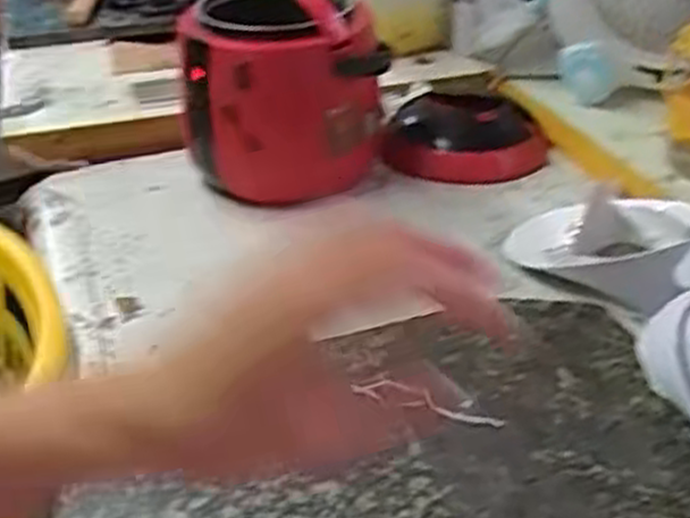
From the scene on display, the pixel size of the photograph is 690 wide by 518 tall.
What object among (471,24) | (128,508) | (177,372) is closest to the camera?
(177,372)

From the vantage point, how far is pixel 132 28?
1086 mm

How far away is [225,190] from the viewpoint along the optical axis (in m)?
0.84

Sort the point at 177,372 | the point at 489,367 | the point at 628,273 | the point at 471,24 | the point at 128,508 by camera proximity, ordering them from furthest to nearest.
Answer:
1. the point at 471,24
2. the point at 628,273
3. the point at 489,367
4. the point at 128,508
5. the point at 177,372

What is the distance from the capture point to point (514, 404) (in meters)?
0.56

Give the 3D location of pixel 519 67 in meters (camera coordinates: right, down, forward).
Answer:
(0.189, -0.208, 0.972)

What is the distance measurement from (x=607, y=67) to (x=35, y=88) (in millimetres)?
613

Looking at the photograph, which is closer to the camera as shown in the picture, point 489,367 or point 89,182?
point 489,367

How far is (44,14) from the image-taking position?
1.09m

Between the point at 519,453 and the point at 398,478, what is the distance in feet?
0.24

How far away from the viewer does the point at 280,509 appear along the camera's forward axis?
0.49 metres

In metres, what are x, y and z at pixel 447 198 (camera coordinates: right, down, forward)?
(0.093, -0.055, 0.813)

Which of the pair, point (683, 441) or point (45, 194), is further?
point (45, 194)

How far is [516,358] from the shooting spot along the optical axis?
0.60m

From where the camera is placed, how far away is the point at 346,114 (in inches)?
30.16

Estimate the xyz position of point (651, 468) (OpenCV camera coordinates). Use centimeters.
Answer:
(17.1, 11.6, 51.3)

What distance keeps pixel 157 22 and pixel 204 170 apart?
345 mm

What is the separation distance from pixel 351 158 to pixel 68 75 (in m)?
0.41

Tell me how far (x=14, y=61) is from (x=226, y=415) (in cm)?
88.4

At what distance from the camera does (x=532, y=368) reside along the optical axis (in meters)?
0.59

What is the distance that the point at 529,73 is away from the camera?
973 mm

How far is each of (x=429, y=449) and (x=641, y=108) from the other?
52.9 centimetres

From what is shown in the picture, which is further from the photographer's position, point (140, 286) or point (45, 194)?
point (45, 194)
